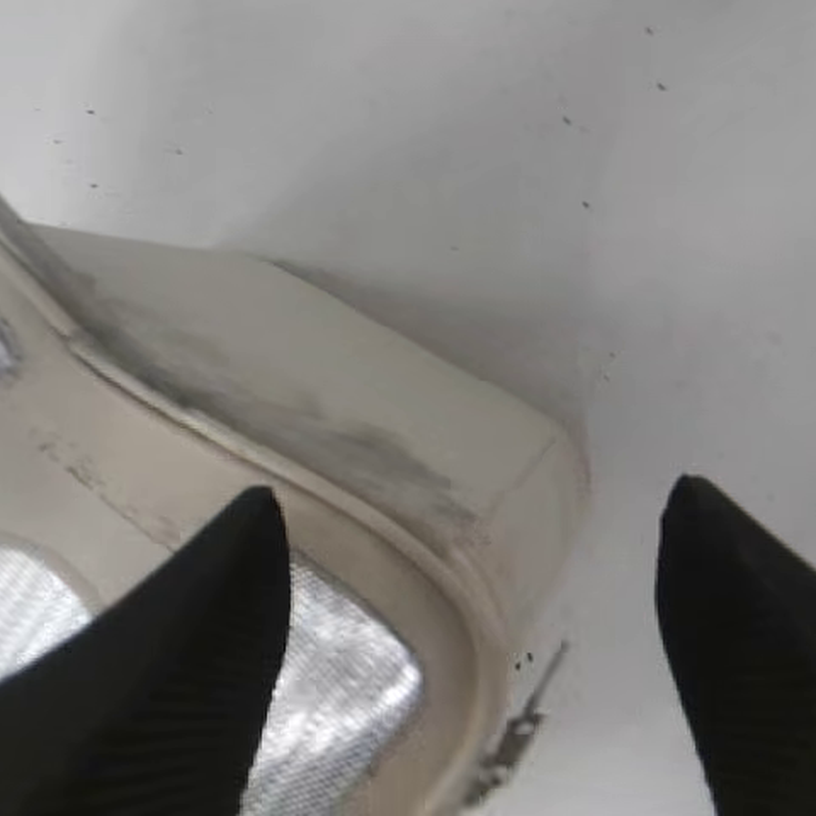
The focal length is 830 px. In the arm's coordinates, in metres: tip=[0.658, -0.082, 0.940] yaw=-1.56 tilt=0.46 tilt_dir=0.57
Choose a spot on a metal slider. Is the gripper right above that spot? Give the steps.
Metal slider: at (514, 740)
Spot straight below the gripper: (589, 435)
Offset right in the picture: about -0.027 m
Offset up in the picture: about -0.106 m
Picture right, in the arm's axes = (cos(yaw), sin(yaw)) = (cos(-1.56), sin(-1.56)) = (0.011, -1.000)
Picture up, in the arm's axes = (-sin(yaw), cos(yaw)) = (1.000, 0.011)
Move = offset right * picture right + offset up * picture up = -0.027 * (0.011, -1.000) + (-0.106) * (1.000, 0.011) = (-0.106, 0.026) m
Goal = tip + move = (0.658, -0.082) + (-0.106, 0.026) = (0.552, -0.056) m
Length of the move = sqrt((-0.106)^2 + 0.026^2) = 0.109 m
Lined up (within 0.02 m)? 0.109 >= 0.02, so no
